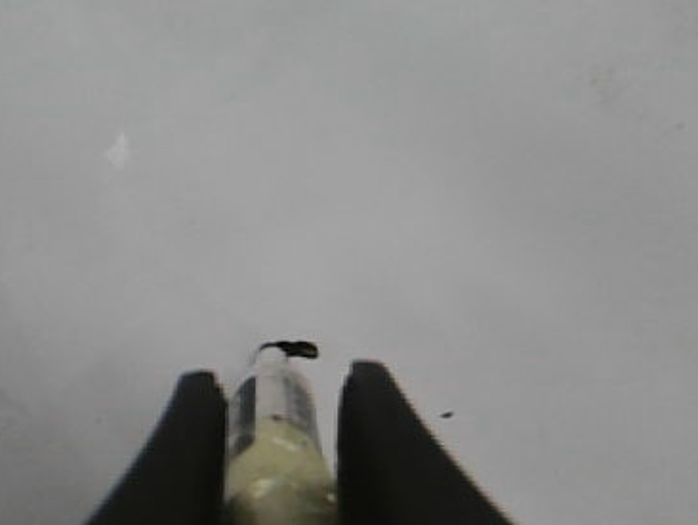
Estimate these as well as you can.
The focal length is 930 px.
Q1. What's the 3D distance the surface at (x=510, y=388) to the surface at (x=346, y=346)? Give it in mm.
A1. 34 millimeters

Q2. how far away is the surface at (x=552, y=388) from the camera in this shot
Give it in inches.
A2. 7.3 inches

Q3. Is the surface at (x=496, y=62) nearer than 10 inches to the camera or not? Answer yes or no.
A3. yes

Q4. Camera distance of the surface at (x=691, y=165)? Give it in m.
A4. 0.185 meters

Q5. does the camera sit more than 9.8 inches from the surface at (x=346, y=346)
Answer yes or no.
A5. no

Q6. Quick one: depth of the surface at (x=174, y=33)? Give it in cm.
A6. 21.4 centimeters

